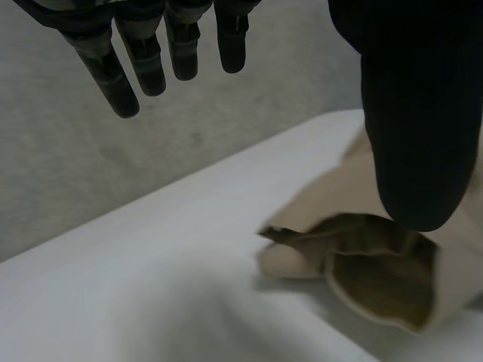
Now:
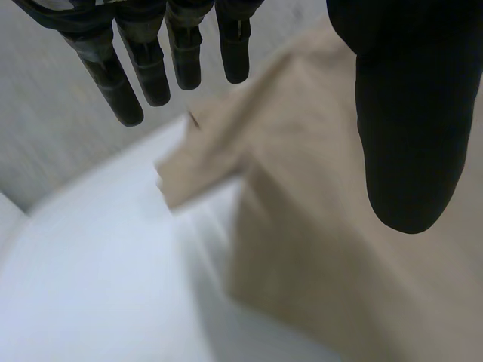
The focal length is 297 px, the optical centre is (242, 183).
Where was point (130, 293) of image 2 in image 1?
out of view
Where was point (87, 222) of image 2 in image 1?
out of view
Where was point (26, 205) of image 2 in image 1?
out of view
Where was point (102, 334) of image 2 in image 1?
out of view
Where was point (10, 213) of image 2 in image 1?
out of view
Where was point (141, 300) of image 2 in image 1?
out of view
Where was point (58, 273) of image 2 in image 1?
out of view
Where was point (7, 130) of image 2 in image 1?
out of view
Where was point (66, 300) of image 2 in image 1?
out of view
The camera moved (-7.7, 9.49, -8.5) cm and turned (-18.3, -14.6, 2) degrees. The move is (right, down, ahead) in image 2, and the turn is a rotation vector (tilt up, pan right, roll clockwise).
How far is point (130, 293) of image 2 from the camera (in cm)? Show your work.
In image 1: out of view, so can't triangulate
Depth by eye ≈ 33.7 cm
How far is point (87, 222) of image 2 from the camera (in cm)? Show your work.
In image 1: out of view, so can't triangulate
Depth by eye ≈ 48.5 cm
